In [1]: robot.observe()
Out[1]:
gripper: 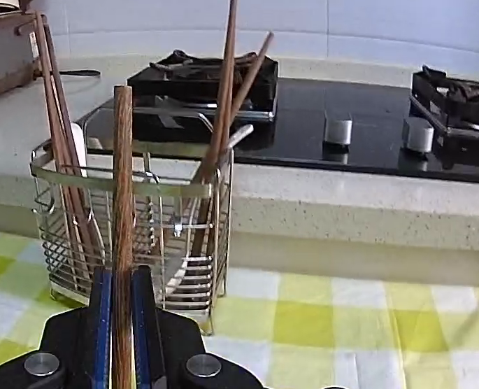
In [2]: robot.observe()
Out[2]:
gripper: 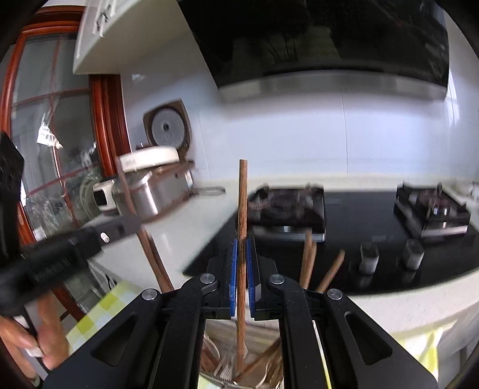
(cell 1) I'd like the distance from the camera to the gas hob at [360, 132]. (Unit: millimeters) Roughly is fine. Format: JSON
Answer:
{"answer_mm": 545}
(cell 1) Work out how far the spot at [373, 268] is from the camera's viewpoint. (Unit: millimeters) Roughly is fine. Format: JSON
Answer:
{"answer_mm": 429}
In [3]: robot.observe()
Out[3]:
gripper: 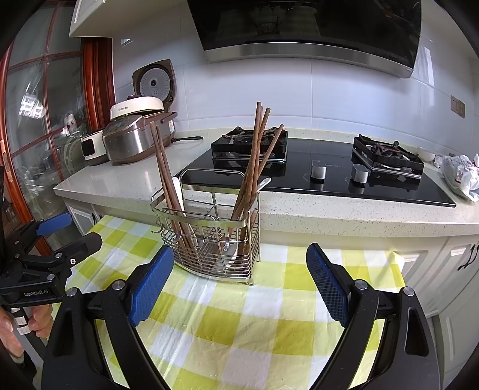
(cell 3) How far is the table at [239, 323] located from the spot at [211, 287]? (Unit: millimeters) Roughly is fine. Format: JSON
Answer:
{"answer_mm": 84}
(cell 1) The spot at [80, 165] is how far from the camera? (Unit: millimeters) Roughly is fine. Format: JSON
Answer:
{"answer_mm": 355}
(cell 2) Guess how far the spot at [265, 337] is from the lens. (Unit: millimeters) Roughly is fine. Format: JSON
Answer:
{"answer_mm": 199}
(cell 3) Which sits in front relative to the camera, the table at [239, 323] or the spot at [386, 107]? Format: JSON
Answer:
{"answer": "table at [239, 323]"}
